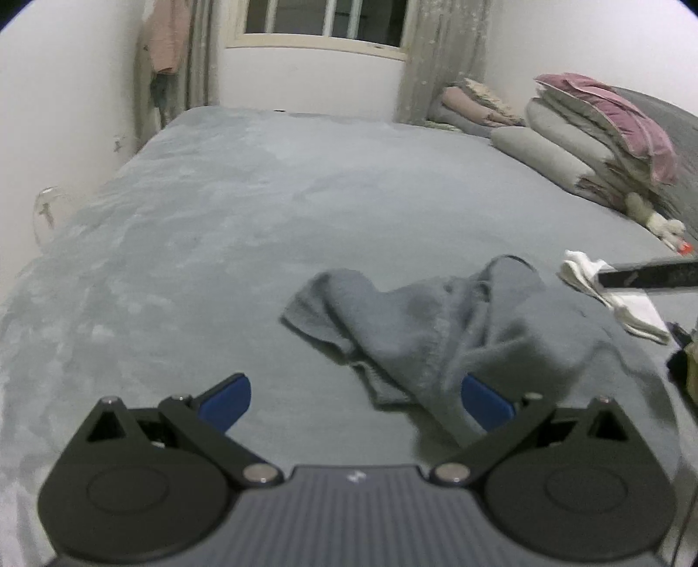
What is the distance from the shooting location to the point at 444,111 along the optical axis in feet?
6.770

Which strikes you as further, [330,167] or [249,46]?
[249,46]

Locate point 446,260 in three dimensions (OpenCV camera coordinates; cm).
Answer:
(10.9, -4.2, 38.3)

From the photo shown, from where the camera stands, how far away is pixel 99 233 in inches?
12.25

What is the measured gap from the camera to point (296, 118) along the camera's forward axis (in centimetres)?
109.4

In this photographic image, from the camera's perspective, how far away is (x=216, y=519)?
42mm

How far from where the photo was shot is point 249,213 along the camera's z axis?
394mm

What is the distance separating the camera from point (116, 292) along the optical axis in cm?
24.1

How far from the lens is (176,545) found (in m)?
0.034

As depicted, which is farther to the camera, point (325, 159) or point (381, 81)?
point (381, 81)

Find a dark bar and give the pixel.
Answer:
(650,274)

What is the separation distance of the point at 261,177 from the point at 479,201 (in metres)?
0.421

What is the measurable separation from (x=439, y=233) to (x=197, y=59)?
2.242 metres

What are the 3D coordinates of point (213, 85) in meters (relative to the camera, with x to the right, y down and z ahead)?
(-1.019, -1.483, 1.782)

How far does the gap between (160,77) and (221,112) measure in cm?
113.8

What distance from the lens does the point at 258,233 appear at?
0.358 metres

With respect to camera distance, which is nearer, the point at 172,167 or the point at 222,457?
the point at 222,457

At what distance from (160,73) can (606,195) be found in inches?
101.03
